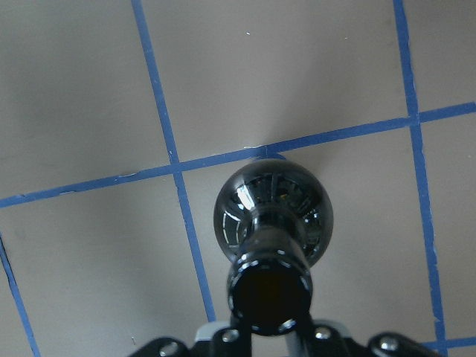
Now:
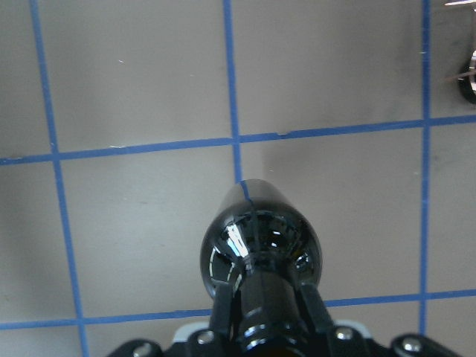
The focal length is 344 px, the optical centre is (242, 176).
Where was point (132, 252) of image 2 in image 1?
hidden
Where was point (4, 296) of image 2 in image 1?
[128, 338]
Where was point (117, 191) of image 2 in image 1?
hidden
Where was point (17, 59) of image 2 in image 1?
[120, 51]
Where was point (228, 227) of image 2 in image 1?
moved
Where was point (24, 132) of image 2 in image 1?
[136, 142]
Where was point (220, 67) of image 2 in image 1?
[387, 20]
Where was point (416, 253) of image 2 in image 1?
out of view
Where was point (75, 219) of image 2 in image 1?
[205, 243]
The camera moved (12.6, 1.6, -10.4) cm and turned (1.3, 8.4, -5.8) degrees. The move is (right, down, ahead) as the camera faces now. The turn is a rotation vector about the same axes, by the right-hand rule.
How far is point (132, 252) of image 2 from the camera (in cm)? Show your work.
Match in image 1: hidden, so can't triangulate
Estimated depth ~ 47.6 cm
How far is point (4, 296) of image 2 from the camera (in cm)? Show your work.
Match in image 1: (128, 338)
Lens distortion: small
Corrected for the turn = (128, 338) rotated by (-1.3, -8.4, 5.8) degrees = (49, 343)
Disparity in y = 343 - 296 = 47 px
Pixels from centre = 343 - 176 = 167 px
Depth = (focal length * move down - pixels from centre * move ahead) / disparity = (344 * 1.6 - 167 * (-10.4)) / 47 = (550.4 - (-1736.8)) / 47 = 2287.2 / 47 = 48.7 cm
